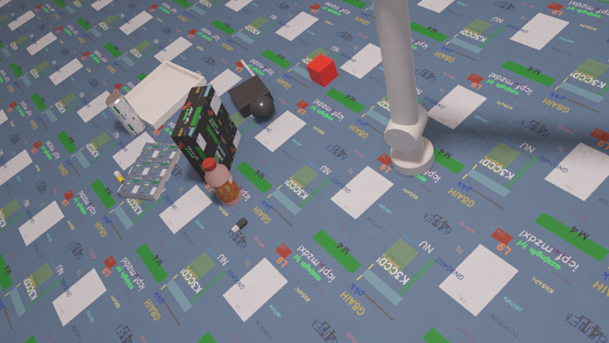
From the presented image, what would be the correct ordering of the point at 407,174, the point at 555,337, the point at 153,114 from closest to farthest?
the point at 555,337, the point at 407,174, the point at 153,114

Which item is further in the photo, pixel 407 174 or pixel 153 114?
pixel 153 114

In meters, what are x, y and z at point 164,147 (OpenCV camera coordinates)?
(-0.385, -0.066, 1.405)

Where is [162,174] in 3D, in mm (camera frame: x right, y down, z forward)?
(-373, 7, 1342)

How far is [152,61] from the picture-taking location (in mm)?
1734

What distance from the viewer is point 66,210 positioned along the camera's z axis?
4.589ft

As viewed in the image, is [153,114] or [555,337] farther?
[153,114]

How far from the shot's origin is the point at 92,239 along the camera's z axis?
130.2 cm

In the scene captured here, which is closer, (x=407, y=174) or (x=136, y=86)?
(x=407, y=174)

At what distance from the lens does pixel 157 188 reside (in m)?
1.322

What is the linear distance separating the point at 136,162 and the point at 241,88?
0.354 m

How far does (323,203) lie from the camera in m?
1.160

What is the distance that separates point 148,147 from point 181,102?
186 mm

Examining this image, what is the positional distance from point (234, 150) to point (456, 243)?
61.6 cm

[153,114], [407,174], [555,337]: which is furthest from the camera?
[153,114]

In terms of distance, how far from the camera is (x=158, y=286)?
3.779ft

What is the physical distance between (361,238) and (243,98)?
556mm

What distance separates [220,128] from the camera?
126.9 centimetres

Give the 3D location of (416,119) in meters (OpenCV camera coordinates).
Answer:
(0.226, -0.104, 1.034)

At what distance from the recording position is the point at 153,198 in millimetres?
1316

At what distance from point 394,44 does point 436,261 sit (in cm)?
42.2

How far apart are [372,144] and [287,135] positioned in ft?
0.767

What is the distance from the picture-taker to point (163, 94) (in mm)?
1592
